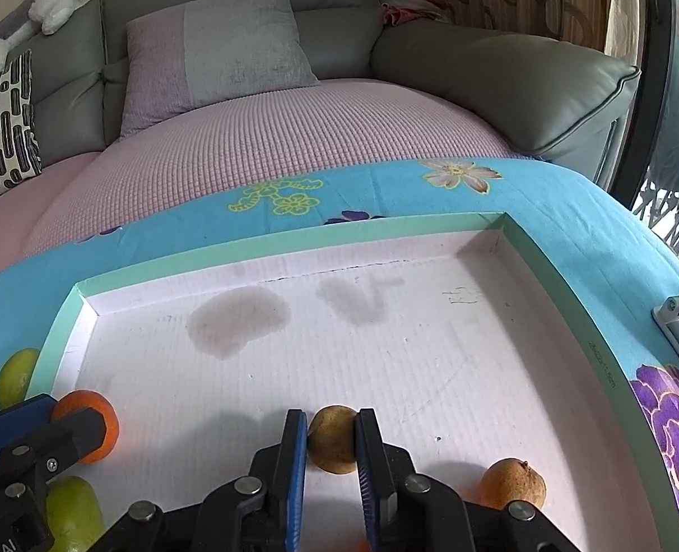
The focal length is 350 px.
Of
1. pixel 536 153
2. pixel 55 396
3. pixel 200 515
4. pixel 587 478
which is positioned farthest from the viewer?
pixel 536 153

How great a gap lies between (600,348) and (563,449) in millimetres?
52

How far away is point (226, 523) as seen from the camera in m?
0.057

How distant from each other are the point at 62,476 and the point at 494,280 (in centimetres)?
27.2

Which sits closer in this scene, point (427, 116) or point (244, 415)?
point (244, 415)

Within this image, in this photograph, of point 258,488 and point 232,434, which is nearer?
point 258,488

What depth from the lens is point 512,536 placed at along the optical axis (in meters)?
0.051

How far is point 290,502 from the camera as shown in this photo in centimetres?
7.0

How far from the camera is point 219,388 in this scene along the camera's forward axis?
15.3 centimetres

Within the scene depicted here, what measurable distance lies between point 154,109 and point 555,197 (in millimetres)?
671

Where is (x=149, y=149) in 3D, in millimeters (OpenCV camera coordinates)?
(-278, -201, 435)

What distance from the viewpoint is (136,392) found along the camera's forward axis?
0.151 meters

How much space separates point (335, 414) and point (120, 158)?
0.532 meters

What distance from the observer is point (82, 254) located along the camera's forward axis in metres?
0.259

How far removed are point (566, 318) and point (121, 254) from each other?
320 mm

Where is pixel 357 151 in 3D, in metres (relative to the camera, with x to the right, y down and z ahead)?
(0.020, -0.139, 0.364)

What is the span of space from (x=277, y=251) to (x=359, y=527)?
15.1 cm

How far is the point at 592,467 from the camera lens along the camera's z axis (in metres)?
0.107

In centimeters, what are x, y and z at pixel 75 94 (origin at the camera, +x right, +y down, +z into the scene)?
(-68.4, -53.2, 62.6)

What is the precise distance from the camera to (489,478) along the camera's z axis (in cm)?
10.0

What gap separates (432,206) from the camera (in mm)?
264

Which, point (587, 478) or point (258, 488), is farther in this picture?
point (587, 478)

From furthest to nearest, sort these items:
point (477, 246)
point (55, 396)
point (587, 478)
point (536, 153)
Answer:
point (536, 153), point (477, 246), point (55, 396), point (587, 478)
